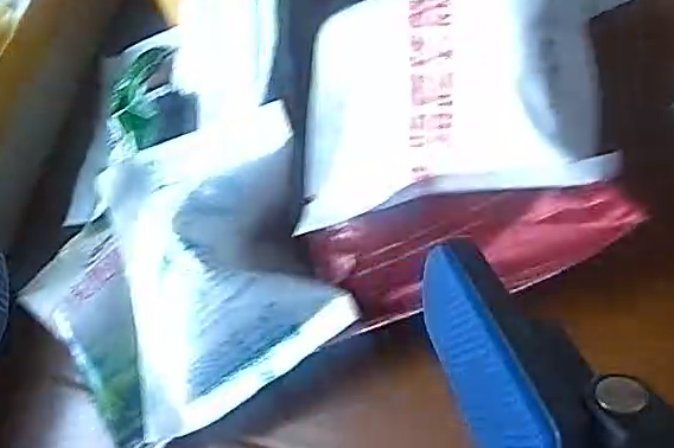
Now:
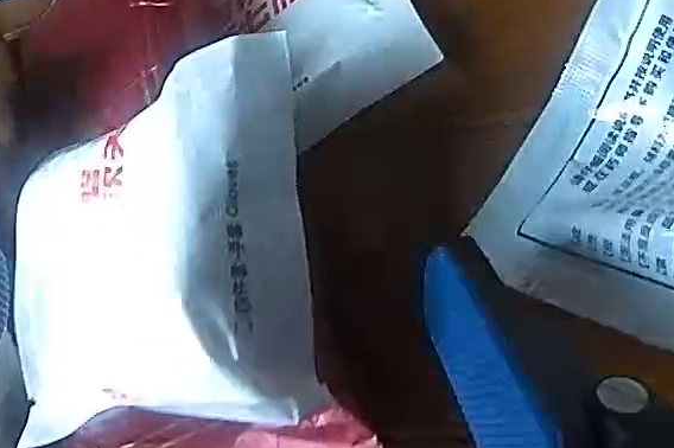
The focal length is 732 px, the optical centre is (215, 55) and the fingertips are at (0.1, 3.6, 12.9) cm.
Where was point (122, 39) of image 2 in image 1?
out of view
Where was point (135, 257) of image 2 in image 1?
[472, 54]
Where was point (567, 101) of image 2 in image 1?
out of view
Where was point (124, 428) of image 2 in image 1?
[415, 215]
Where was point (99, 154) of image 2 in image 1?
out of view
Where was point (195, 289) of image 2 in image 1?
[524, 77]
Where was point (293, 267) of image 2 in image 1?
[583, 83]
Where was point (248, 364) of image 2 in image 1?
[558, 136]
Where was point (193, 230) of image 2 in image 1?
[522, 36]
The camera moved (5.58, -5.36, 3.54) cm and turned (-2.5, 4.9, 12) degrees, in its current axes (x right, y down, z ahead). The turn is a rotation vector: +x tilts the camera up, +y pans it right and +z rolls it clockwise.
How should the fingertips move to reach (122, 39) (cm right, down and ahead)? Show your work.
In image 1: out of view, so can't triangulate
Estimated depth ≈ 17.6 cm
Right of the camera = (x − centre x) × depth / focal length = (122 − 215) × 17.6 / 732 = -2.2 cm
Down from the camera = (y − centre y) × depth / focal length = (39 − 55) × 17.6 / 732 = -0.4 cm
From the fingertips = (right, down, depth) − fingertips = (-2.2, -0.4, 17.6) − (0.1, 3.6, 12.9) = (-2.3, -4.0, 4.7) cm
Between the fingers? no
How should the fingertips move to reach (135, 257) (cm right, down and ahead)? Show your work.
In image 1: (472, 54)
Lens distortion: small
Corrected for the turn = (472, 54) rotated by (2.5, -4.9, -12) degrees = (396, -23)
Parallax in y = -23 − 257 = -280 px
Pixels from centre = -23 − 55 = -78 px
Depth = (focal length × move down − pixels from centre × move ahead) / parallax = (732 × (-5.36) − (-78) × 3.54) / (-280) = (-3923.52 − (-276.12)) / (-280) = -3647.4 / (-280) = 13.0 cm
Right of the camera = (x − centre x) × depth / focal length = (135 − 215) × 13.0 / 732 = -1.4 cm
Down from the camera = (y − centre y) × depth / focal length = (257 − 55) × 13.0 / 732 = 3.6 cm
From the fingertips = (right, down, depth) − fingertips = (-1.4, 3.6, 13.0) − (0.1, 3.6, 12.9) = (-1.5, 0.0, 0.1) cm
Between the fingers? yes
